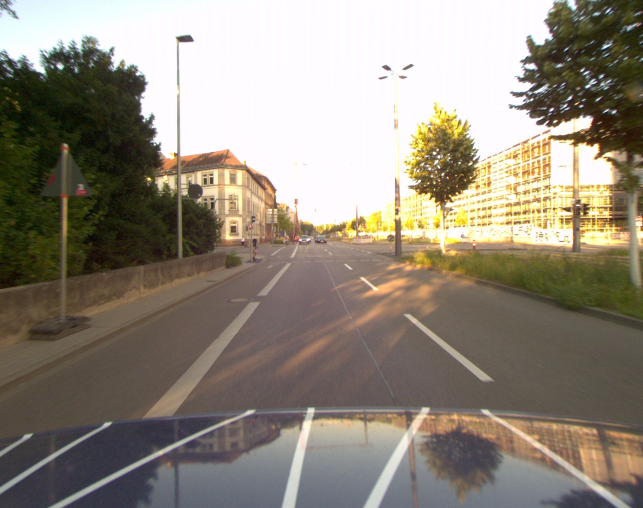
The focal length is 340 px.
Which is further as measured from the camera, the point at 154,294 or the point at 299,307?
the point at 154,294

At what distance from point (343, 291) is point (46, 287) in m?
7.11

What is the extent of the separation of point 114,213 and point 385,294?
27.8 ft

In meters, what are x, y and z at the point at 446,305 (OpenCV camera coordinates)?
(2.80, 1.15, 7.76)

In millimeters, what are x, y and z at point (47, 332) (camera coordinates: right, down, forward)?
(-4209, 1192, 5134)

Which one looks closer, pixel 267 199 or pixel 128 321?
pixel 128 321

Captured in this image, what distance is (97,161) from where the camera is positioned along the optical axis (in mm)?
8705

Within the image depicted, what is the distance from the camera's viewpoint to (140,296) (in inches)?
327

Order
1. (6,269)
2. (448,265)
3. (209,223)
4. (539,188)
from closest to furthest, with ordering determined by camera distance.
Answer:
(6,269) < (448,265) < (209,223) < (539,188)

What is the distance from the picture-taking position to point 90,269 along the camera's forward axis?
9.43 meters

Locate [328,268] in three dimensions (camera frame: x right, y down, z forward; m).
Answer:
(0.33, 0.71, 17.00)

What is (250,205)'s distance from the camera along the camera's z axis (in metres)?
55.3

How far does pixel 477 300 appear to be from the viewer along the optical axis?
837cm

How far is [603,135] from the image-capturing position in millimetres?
6804

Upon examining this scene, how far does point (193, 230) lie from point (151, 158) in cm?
430

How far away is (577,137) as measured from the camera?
23.7 feet

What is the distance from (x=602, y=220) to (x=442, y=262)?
221 feet

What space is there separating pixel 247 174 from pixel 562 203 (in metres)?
56.4

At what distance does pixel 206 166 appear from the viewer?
5063cm

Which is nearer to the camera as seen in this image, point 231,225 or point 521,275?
point 521,275

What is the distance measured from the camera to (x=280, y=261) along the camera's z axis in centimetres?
2298

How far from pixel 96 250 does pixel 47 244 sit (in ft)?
9.96

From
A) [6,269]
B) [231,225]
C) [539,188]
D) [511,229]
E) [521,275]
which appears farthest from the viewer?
[539,188]
